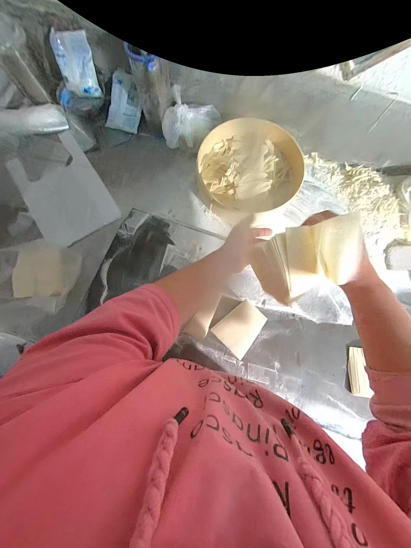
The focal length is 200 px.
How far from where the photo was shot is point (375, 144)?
555 mm

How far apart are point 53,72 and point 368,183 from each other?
1.03m

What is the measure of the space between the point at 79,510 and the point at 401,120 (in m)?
0.81

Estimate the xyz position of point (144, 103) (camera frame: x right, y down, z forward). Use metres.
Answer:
(-0.166, -0.469, 0.551)

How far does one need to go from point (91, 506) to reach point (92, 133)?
0.84 metres

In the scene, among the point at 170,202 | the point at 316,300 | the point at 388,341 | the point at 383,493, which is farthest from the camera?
the point at 170,202

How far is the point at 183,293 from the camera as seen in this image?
1.049 ft

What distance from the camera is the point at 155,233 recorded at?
54.8 centimetres

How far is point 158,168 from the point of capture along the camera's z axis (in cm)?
60.8

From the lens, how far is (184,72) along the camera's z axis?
1.755 feet

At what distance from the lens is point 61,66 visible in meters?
0.57

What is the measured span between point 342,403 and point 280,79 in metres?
0.81

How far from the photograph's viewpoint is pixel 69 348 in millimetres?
185

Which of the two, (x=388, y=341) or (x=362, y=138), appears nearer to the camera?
(x=388, y=341)

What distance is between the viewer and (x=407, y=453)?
0.662 ft

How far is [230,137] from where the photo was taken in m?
0.63

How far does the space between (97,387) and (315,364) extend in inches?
20.81

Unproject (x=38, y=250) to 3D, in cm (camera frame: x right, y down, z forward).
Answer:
(-36.4, -5.1, 43.7)

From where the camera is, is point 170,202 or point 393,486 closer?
point 393,486

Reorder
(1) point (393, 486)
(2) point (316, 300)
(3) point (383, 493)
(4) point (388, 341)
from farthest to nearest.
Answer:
(2) point (316, 300)
(4) point (388, 341)
(1) point (393, 486)
(3) point (383, 493)

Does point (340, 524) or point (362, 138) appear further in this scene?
point (362, 138)

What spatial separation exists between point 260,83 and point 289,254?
52.7 centimetres

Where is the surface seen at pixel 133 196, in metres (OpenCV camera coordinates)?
(-0.209, -0.223, 0.580)
